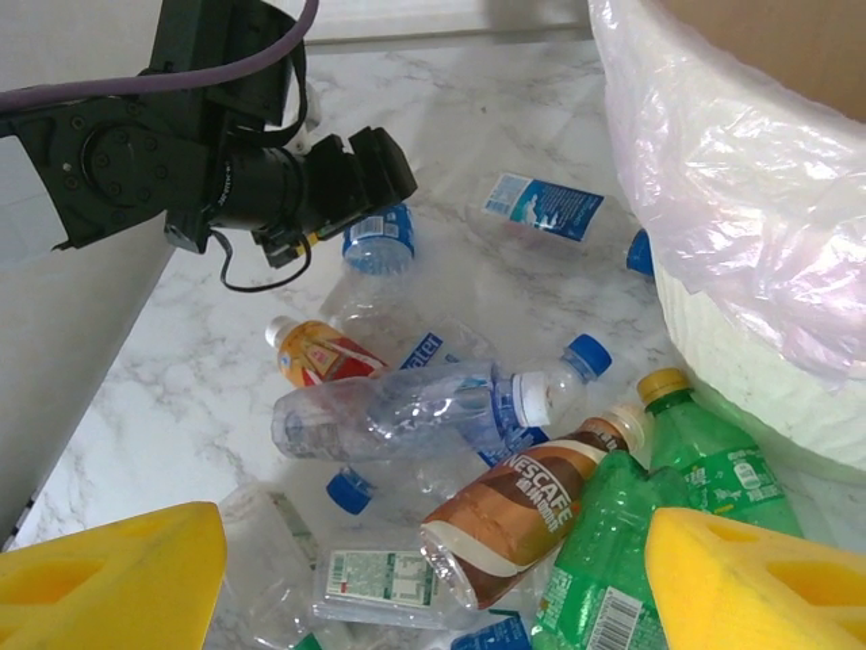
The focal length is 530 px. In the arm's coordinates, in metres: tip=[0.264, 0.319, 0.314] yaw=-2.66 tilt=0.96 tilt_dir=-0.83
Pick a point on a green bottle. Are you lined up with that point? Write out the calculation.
Green bottle: at (723, 466)
Where the gripper would land, going straight down: (584, 583)
Error right in the picture ≈ 0.077 m
Error up in the picture ≈ 0.058 m
Picture right, in the arm's axes = (cos(yaw), sin(yaw)) = (cos(-2.66), sin(-2.66)) = (-0.886, -0.463)
Picture up, in the arm's axes = (-sin(yaw), cos(yaw)) = (0.463, -0.886)
Move = error right × picture right + error up × picture up = 0.077 × (-0.886, -0.463) + 0.058 × (0.463, -0.886) = (-0.041, -0.087) m
New position = tip + move = (0.264, 0.319) + (-0.041, -0.087) = (0.223, 0.232) m
Length of the move = √((-0.041)² + (-0.087)²) = 0.096 m
Lined up (within 0.02 m)? 0.096 ≥ 0.02, so no
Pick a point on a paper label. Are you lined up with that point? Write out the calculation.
Paper label: at (383, 576)
Where the gripper would land, going straight down: (584, 583)
Error right in the picture ≈ -0.127 m
Error up in the picture ≈ 0.007 m
Picture right, in the arm's axes = (cos(yaw), sin(yaw)) = (cos(-2.66), sin(-2.66)) = (-0.886, -0.463)
Picture up, in the arm's axes = (-sin(yaw), cos(yaw)) = (0.463, -0.886)
Move = error right × picture right + error up × picture up = -0.127 × (-0.886, -0.463) + 0.007 × (0.463, -0.886) = (0.116, 0.053) m
New position = tip + move = (0.264, 0.319) + (0.116, 0.053) = (0.380, 0.372) m
Length of the move = √(0.116² + 0.053²) = 0.128 m
Lined up (within 0.02 m)? 0.128 ≥ 0.02, so no
